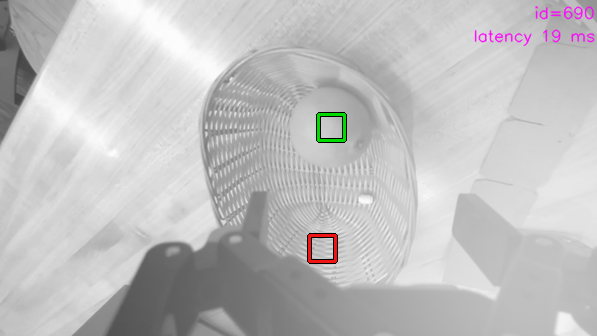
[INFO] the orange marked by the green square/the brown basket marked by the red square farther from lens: The brown basket.
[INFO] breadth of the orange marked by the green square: 5.6 centimetres.
